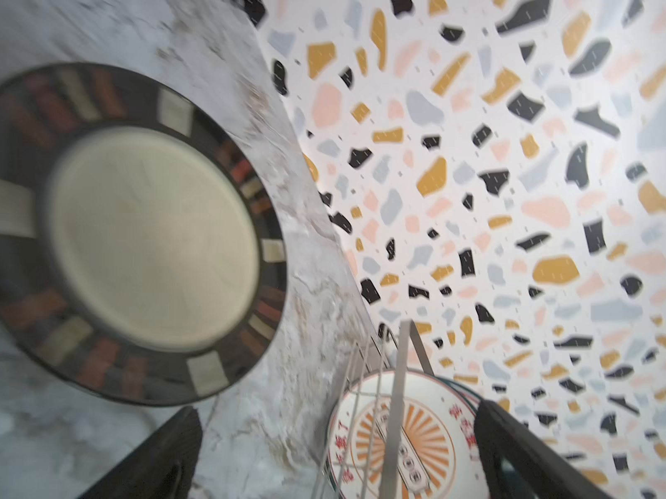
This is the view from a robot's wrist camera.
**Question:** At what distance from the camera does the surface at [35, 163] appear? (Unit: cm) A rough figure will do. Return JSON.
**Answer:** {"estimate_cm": 15}

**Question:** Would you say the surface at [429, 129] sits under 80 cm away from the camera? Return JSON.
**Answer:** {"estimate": true}

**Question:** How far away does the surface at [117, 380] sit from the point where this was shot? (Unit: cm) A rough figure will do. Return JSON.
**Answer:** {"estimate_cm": 15}

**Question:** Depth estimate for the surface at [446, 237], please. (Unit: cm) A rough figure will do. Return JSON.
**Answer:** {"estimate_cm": 50}

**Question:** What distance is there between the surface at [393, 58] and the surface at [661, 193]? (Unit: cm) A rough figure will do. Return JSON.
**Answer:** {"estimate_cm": 42}

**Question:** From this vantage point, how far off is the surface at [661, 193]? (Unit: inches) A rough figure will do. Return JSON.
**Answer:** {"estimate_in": 15}

